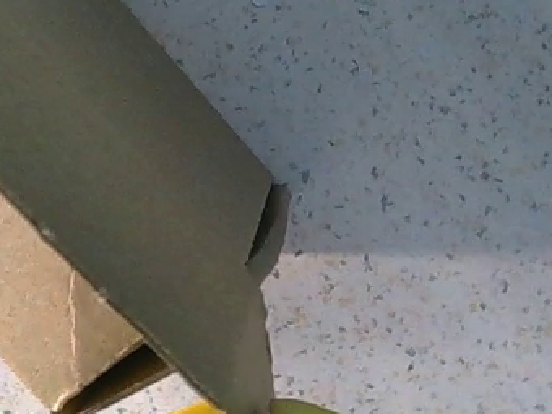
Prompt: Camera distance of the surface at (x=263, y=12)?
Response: 24.8 centimeters

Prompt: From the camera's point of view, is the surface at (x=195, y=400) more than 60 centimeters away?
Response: no

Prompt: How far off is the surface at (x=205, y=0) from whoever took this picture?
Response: 25.0 centimeters

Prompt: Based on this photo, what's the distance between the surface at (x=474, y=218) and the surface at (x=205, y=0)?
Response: 13.4 centimeters

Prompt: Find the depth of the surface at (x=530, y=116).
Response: 24.1 centimeters

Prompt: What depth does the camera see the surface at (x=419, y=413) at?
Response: 24.2 centimeters

